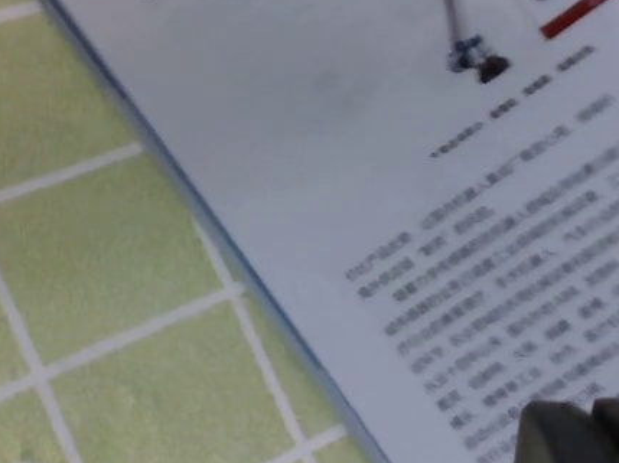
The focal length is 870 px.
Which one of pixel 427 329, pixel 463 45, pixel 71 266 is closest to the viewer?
pixel 71 266

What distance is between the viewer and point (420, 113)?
0.25 metres

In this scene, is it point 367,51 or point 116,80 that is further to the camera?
point 367,51

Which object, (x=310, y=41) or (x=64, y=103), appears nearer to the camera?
(x=64, y=103)

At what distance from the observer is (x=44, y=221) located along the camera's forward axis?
0.21m

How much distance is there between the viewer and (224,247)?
0.22 metres

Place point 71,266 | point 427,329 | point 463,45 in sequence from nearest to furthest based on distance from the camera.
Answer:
point 71,266
point 427,329
point 463,45

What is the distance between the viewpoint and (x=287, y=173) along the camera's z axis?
233mm

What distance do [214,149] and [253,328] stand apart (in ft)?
0.16

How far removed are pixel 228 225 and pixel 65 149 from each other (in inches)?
1.79

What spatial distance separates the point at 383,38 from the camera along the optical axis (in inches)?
9.97

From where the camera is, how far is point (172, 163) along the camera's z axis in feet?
0.73

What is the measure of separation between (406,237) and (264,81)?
0.06 m

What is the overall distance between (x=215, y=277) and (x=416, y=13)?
0.328 feet

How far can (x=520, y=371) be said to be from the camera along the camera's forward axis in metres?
0.24

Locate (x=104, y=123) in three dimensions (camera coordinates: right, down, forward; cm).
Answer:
(-5.3, -2.8, 22.1)

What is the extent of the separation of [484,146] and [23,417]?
0.477 feet

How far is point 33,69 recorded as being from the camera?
0.22 metres

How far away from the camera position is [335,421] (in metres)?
0.22

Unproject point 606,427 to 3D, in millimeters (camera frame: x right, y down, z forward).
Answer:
(34, 23, 104)

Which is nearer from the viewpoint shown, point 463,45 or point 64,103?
point 64,103

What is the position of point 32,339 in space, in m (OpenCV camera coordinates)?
(-0.065, 0.025, 0.200)

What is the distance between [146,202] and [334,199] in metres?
0.05
